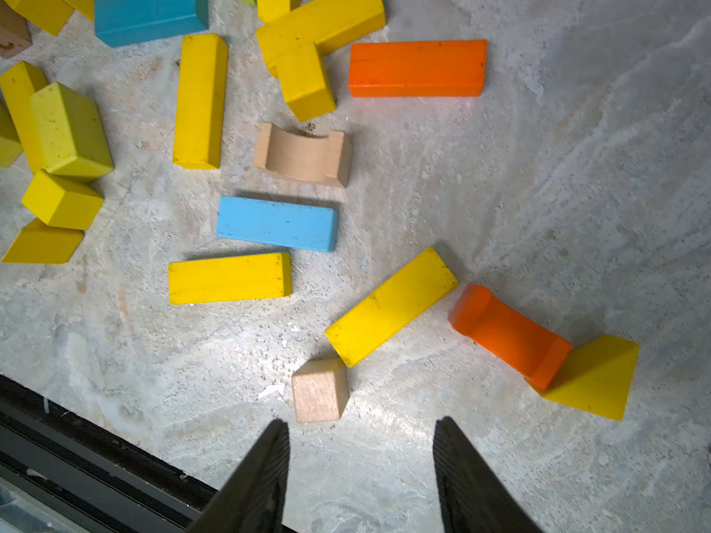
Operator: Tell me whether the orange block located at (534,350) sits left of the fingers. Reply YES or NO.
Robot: NO
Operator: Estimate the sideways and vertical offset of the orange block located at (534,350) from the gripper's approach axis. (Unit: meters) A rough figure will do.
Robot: Right 0.11 meters, down 0.03 meters
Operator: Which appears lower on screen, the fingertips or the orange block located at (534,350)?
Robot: The fingertips
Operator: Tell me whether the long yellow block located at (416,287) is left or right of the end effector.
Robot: Right
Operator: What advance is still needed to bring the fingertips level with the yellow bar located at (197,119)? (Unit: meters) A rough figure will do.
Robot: 0.18 meters
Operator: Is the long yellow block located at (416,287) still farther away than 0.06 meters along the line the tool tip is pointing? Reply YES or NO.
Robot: YES
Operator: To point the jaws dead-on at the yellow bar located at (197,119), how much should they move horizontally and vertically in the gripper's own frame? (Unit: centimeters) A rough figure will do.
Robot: Left 12 centimeters, up 8 centimeters
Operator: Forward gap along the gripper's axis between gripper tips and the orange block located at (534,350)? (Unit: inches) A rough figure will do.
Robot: 3 inches
